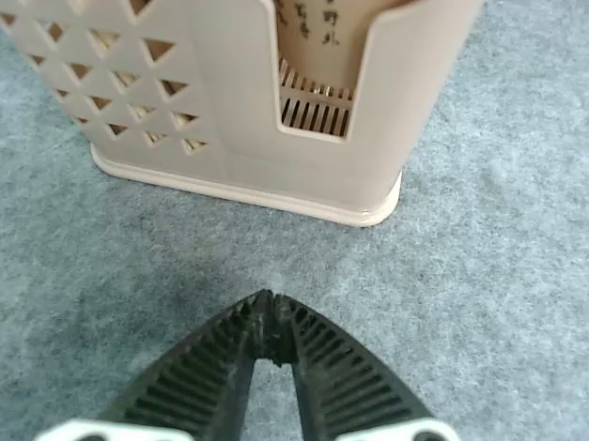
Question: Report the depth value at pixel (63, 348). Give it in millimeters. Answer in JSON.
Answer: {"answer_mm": 162}

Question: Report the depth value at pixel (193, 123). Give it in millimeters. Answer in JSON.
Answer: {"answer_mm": 149}

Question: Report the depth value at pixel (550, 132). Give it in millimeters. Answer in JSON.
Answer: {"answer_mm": 211}

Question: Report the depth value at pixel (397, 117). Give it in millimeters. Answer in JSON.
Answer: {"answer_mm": 124}

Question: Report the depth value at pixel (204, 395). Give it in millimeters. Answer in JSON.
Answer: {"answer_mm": 85}

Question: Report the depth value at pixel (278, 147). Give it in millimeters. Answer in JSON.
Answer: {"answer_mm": 150}

